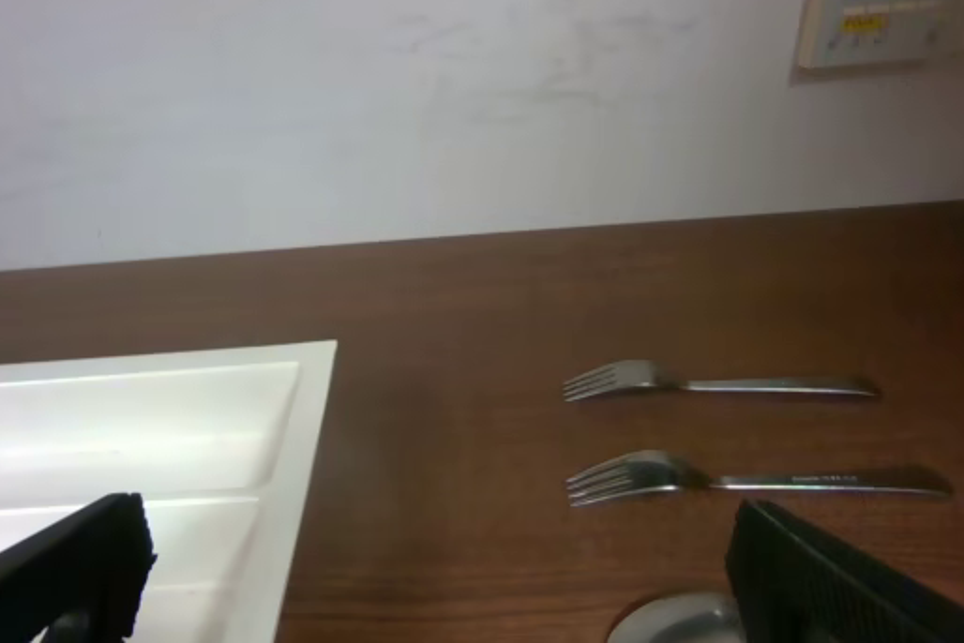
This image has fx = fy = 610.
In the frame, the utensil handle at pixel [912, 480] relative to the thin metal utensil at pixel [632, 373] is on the right.
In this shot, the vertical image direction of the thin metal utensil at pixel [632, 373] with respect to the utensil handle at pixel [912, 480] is up.
